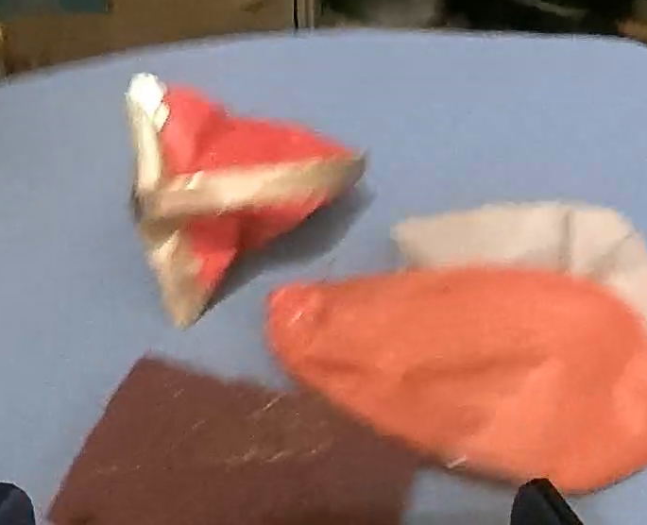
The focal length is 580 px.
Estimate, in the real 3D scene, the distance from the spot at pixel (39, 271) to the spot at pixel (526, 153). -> 22.9 cm
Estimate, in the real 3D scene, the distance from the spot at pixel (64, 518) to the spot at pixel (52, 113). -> 22.4 cm
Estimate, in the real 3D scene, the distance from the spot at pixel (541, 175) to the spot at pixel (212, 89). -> 17.2 cm
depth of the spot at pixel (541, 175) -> 26.5 cm
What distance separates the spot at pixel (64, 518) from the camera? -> 12.5 cm
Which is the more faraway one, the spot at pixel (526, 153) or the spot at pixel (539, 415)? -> the spot at pixel (526, 153)
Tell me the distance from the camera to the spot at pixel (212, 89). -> 29.7 cm
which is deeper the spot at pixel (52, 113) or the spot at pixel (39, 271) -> the spot at pixel (52, 113)
